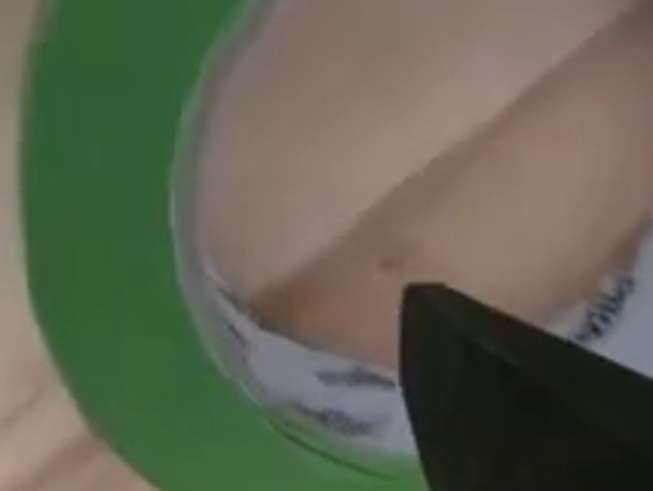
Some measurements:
Operator: Which is further into the scene, pixel (390, 363) or pixel (314, 87)? Use a full sentence.
Robot: Of pixel (390, 363) and pixel (314, 87), the more remote from the camera is pixel (390, 363).
Operator: What's the range from the camera to pixel (341, 348)? Tell me briefly.
Robot: The depth at pixel (341, 348) is 16.4cm.
Operator: Please tell me the depth of pixel (492, 4) as seen from the camera. Tell me briefly.
Robot: Judging by eye, pixel (492, 4) is 14.5cm from the camera.
Operator: What's the range from the camera to pixel (446, 75)? Tell me briefly.
Robot: The distance from the camera to pixel (446, 75) is 14.8cm.
Operator: Camera distance of pixel (614, 194)? Tell me briefly.
Robot: Looking through the camera, pixel (614, 194) is about 16.4cm away.
Operator: the depth at pixel (418, 391)? Tell me briefly.
Robot: The distance from the camera to pixel (418, 391) is 11.0cm.
Operator: Measure the straight-line distance from pixel (614, 194) to pixel (492, 4). Tell me briefly.
Robot: From pixel (614, 194) to pixel (492, 4) it is 3.8cm.
Operator: Give an estimate of the distance between pixel (341, 348) and pixel (418, 391). Use a full sentence.
Robot: The actual distance between pixel (341, 348) and pixel (418, 391) is close to 5.5cm.
